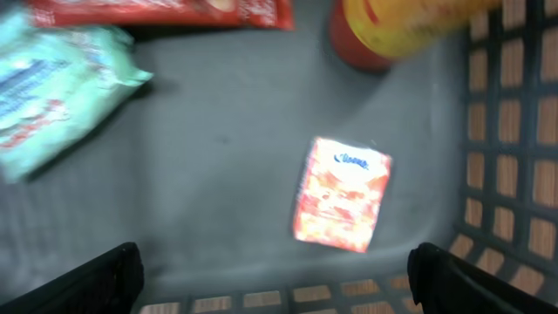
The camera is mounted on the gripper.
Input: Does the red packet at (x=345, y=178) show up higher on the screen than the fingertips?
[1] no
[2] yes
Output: [2] yes
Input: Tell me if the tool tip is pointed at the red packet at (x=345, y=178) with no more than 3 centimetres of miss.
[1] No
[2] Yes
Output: [1] No
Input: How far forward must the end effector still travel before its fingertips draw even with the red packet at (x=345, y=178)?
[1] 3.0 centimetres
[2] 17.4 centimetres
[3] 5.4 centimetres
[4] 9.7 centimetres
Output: [4] 9.7 centimetres
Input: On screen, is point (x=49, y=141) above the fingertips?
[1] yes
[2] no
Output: [1] yes
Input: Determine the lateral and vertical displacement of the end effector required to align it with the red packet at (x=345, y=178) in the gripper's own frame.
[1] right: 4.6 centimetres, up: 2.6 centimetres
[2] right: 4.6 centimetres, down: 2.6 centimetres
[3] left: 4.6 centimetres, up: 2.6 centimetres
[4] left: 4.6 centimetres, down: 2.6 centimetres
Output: [2] right: 4.6 centimetres, down: 2.6 centimetres
